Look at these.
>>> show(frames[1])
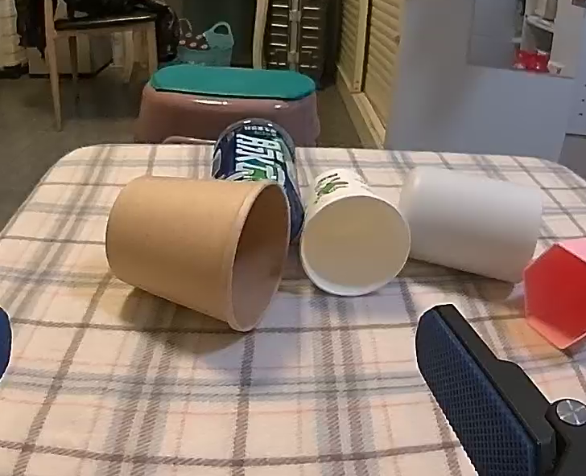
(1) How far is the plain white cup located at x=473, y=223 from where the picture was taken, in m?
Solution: about 0.328 m
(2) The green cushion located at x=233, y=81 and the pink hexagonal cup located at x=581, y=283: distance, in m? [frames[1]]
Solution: about 0.758 m
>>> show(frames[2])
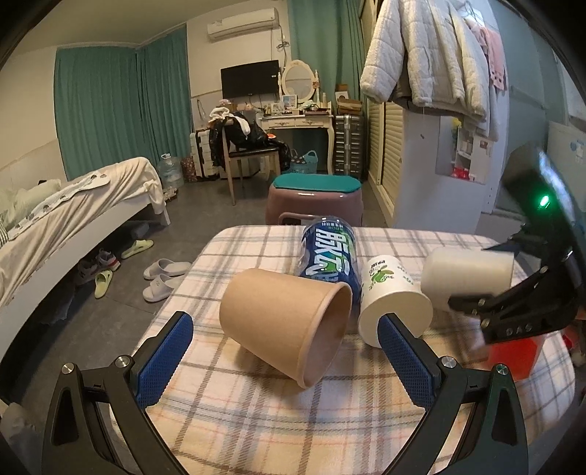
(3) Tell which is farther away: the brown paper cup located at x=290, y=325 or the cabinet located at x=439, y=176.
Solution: the cabinet
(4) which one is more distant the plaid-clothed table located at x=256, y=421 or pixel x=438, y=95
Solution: pixel x=438, y=95
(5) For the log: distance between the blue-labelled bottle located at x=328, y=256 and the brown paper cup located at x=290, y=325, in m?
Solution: about 0.096 m
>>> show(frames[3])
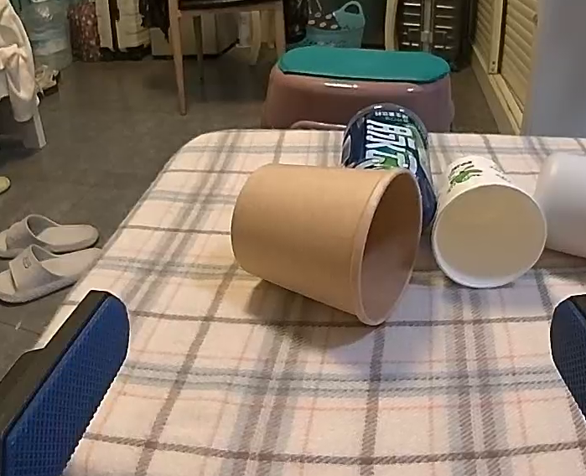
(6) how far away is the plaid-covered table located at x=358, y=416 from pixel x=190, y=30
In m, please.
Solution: about 2.410 m
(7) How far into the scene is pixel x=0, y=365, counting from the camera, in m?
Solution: about 0.911 m
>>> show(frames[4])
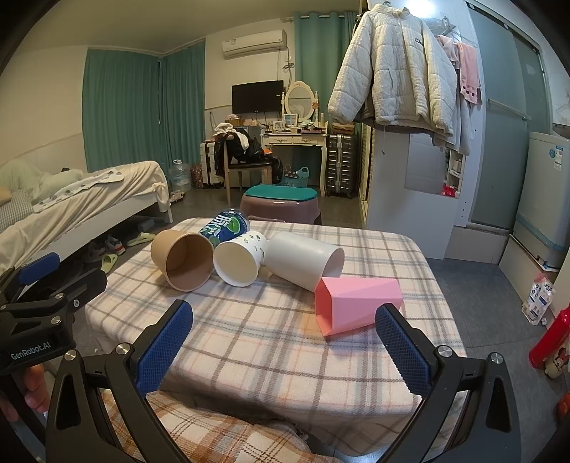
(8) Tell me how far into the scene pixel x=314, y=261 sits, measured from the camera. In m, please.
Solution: about 0.277 m
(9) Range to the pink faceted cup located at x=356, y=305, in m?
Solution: about 0.212 m
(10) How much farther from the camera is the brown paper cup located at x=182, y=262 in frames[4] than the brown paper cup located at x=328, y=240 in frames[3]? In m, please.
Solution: 0.102 m
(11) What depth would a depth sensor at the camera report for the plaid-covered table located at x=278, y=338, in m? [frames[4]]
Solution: about 0.237 m
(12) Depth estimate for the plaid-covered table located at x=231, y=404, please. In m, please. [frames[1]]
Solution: about 0.249 m
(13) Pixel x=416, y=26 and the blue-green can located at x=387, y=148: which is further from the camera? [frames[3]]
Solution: pixel x=416, y=26
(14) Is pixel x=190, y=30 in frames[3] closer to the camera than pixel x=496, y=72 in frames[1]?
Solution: no
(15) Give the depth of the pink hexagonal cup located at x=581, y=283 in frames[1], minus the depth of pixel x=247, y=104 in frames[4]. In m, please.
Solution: -2.262 m
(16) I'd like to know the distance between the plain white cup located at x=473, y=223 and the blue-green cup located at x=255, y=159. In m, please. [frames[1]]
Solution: about 0.161 m
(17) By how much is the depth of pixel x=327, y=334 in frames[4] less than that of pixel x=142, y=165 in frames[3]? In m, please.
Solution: 1.385 m
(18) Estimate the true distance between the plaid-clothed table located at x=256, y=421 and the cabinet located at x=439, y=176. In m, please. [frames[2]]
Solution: about 1.315 m
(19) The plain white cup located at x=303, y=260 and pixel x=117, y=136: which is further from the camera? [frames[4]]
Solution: pixel x=117, y=136
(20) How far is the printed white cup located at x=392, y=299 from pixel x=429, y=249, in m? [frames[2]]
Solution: about 0.218 m
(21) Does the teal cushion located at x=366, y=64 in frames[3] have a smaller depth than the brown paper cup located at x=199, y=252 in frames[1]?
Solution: no
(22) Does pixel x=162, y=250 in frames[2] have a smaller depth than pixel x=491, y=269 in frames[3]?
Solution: no
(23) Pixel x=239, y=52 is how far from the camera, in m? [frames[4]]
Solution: about 2.168 m
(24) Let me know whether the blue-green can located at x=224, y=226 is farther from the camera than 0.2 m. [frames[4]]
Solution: yes
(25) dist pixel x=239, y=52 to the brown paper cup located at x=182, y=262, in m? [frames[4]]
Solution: about 3.216 m
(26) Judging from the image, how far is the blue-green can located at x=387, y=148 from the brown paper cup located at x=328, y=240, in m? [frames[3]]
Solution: about 0.112 m
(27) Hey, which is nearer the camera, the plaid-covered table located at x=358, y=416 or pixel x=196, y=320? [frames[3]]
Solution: the plaid-covered table located at x=358, y=416
